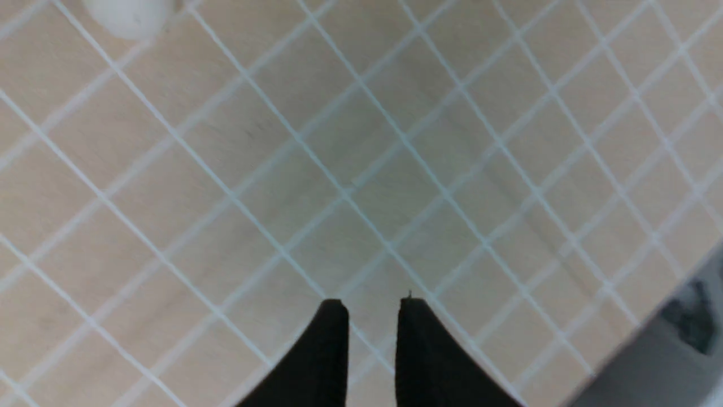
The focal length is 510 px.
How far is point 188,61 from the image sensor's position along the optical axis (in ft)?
0.848

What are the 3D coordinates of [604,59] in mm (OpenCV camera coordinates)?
(156, -97, 331)

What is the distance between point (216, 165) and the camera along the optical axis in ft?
0.872

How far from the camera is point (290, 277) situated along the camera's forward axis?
280 millimetres

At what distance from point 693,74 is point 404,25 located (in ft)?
0.700

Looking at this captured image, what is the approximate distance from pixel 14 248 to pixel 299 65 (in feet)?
0.541

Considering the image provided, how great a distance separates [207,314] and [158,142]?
92 millimetres

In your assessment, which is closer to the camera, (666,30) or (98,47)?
(98,47)

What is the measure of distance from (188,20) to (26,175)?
10.7 cm

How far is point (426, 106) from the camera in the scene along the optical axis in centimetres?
29.9

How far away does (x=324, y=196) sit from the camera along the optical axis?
0.931 ft

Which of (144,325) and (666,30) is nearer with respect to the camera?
(144,325)

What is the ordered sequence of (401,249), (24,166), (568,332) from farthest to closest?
(568,332) → (401,249) → (24,166)

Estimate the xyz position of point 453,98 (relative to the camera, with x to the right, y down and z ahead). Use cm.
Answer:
(5.4, -6.6, 30.3)

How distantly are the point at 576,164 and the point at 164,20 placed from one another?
0.834 feet

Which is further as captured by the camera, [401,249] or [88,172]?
[401,249]

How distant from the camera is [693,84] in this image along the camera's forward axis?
35.3 centimetres

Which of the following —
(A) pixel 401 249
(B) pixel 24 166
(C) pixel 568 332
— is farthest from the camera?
(C) pixel 568 332

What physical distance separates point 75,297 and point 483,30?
266mm

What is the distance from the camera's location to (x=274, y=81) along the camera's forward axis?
0.272 m

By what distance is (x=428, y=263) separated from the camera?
0.304 metres

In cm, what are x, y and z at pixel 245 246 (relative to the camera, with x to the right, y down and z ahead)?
(-6.3, 1.9, 27.2)

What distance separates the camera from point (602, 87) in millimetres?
332
